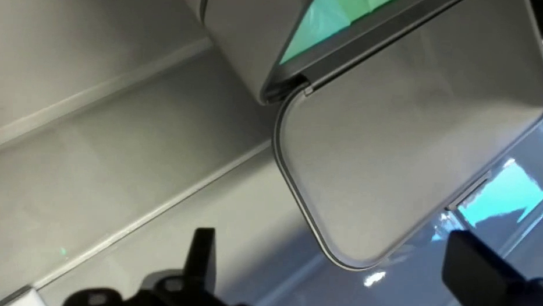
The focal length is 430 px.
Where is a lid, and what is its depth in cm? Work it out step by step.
Location: (391, 136)
Opposite edges: (383, 48), (463, 192)
Apparent size = √((463 - 383)² + (192 - 48)²) = 165 px
Actual size ≈ 10.6 cm
Depth = focal length · actual size / apparent size = 430 · 10.6 / 165 = 27.6 cm
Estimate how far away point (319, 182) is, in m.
0.23
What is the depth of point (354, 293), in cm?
34.8
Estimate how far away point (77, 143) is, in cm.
30.9
